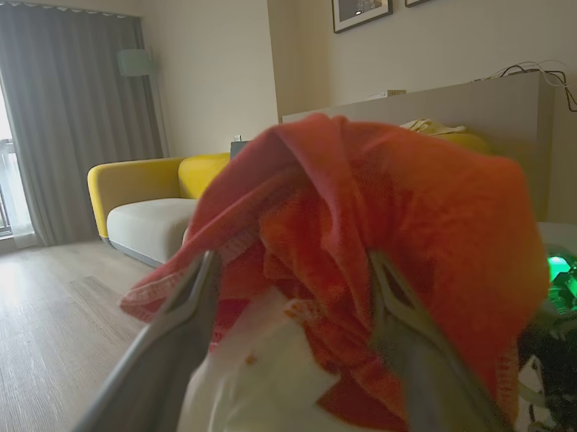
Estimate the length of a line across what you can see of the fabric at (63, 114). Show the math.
Real size: about 115.1 cm
Opposite edges: (11, 126), (151, 95)
Size in pixels = sqrt((151 - 11)^2 + (126 - 95)^2) = 143 px
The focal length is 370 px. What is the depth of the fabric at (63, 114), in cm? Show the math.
Depth = focal length * real size / size in pixels = 370 * 115.1 / 143 = 297.8 cm
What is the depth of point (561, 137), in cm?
145.6
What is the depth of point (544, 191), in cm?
144.0
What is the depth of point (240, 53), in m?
2.50
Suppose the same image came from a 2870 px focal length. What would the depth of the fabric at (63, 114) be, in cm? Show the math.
Depth = focal length * real size / size in pixels = 2870 * 115.1 / 143 = 2310.0 cm
